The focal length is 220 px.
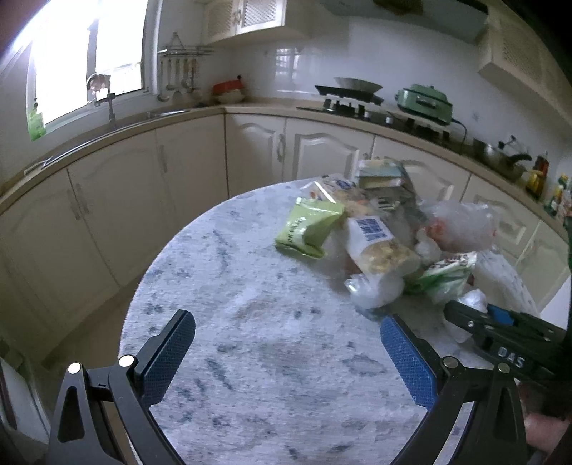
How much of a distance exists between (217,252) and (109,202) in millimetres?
808

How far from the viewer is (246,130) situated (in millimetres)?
1049

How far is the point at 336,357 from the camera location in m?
0.17

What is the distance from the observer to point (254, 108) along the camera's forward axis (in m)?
0.95

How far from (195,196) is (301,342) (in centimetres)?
113.5

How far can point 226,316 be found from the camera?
0.625 ft

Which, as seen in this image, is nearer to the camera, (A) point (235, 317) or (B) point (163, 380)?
(B) point (163, 380)

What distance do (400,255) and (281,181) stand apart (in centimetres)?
100.9

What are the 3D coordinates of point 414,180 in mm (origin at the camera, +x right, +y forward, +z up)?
(504, 745, 261)

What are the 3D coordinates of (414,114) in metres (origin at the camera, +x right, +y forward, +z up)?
(0.534, 0.698, 0.548)

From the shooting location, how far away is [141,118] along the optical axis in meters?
1.08

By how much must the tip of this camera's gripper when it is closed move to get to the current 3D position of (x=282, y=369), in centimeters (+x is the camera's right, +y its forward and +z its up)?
(-0.1, 2.6, -5.9)

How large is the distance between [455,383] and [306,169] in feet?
3.39

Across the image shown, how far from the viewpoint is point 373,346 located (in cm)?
17.3

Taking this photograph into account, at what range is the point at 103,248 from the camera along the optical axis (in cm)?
74.6

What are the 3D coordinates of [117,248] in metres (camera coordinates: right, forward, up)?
(-0.753, 0.814, -0.005)

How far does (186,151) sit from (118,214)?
44.7cm

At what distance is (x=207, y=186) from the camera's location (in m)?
1.18

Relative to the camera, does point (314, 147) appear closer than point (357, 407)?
No

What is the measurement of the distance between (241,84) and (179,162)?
104.6 cm

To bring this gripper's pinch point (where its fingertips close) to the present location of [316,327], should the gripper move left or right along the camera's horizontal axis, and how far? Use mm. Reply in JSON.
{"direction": "right", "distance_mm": 28}

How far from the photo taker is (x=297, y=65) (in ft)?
3.94

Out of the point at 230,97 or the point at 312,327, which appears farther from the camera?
the point at 230,97

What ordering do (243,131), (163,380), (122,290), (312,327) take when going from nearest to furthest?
(163,380), (312,327), (122,290), (243,131)

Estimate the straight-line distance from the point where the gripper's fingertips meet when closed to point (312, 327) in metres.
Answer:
0.07

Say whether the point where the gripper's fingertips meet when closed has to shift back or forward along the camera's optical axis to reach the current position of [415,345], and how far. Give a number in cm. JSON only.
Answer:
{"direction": "back", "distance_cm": 5.1}

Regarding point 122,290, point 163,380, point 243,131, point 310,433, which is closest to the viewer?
point 163,380
